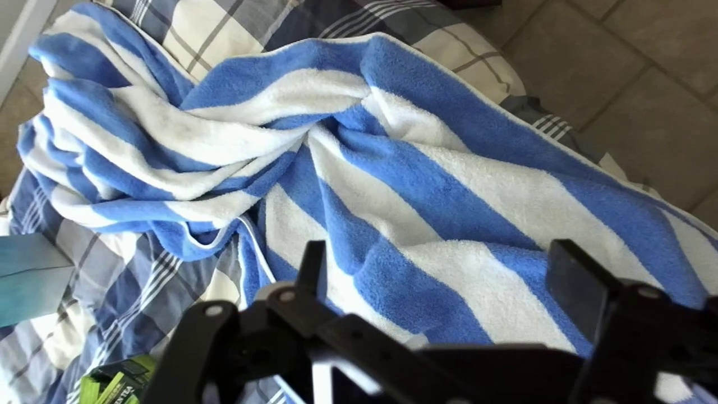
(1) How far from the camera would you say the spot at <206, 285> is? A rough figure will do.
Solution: Roughly 62 centimetres.
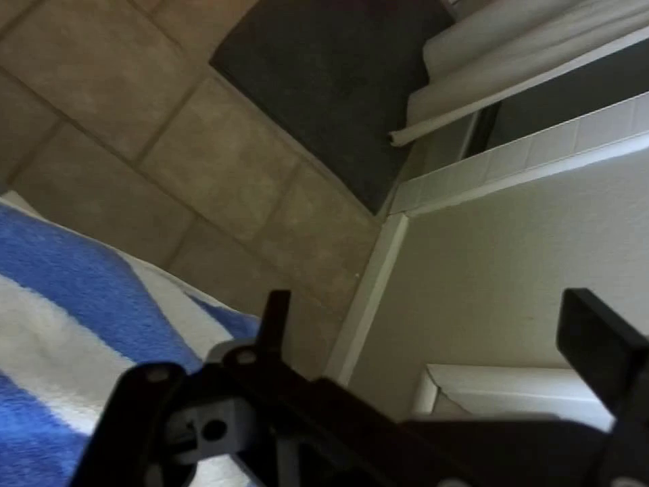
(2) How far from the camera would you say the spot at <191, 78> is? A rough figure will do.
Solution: Roughly 105 centimetres.
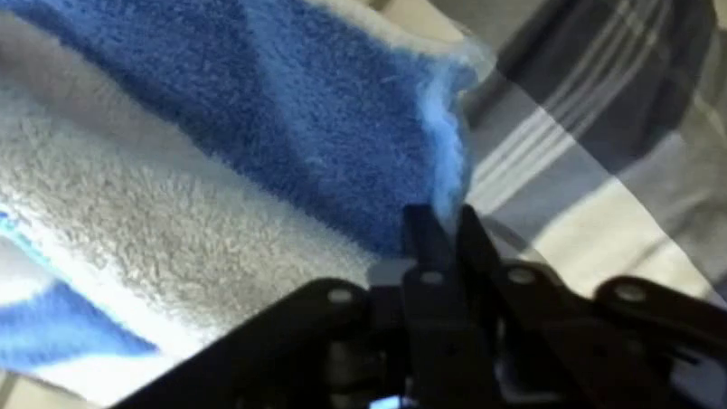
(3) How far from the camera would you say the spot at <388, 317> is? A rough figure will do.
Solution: Roughly 12 centimetres.
